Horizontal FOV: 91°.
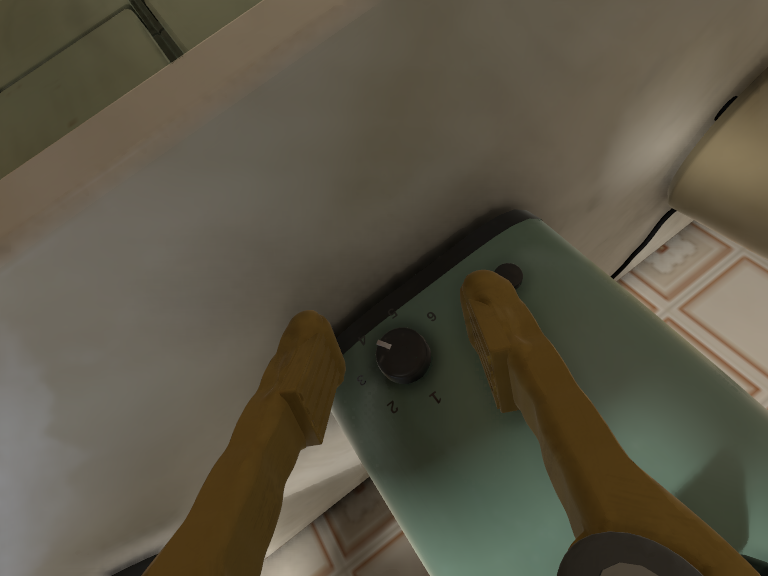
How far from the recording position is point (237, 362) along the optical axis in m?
0.167

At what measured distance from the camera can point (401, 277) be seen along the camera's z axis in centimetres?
19.7

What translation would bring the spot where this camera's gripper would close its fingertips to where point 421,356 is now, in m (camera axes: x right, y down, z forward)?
(0.010, 0.014, 0.024)

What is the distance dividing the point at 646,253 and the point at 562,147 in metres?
0.488

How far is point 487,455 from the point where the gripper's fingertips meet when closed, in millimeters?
63

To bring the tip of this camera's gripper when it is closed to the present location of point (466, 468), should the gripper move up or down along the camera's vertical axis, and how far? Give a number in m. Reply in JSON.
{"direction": "down", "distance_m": 0.056}

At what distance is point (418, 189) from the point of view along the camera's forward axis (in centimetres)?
15.4

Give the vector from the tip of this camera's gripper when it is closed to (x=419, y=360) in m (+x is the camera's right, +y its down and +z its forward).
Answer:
(0.009, 0.016, 0.023)

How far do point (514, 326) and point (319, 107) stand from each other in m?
0.080

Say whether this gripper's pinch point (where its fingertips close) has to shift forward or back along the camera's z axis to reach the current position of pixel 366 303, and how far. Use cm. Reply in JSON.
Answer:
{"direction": "forward", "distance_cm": 6.1}

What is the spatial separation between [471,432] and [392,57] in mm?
136

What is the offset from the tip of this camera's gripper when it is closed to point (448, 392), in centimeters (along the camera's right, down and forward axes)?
(2.2, 3.0, 2.6)

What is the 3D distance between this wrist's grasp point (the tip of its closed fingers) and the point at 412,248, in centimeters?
6.0

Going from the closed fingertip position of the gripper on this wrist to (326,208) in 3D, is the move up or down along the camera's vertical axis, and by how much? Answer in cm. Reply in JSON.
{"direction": "up", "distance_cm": 4.2}

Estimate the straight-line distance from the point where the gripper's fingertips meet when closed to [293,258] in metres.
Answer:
0.047

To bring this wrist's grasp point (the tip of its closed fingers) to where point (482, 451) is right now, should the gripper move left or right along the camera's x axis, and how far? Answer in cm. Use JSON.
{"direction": "right", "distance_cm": 3.3}

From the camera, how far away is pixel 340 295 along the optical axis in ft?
0.579

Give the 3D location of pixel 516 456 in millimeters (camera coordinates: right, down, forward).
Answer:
(51, 65, 145)

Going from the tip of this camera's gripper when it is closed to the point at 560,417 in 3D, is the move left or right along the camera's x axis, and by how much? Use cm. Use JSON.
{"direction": "right", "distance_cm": 2.8}

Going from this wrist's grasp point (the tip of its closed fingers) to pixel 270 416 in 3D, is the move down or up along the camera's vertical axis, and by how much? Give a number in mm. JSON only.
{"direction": "down", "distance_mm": 19}
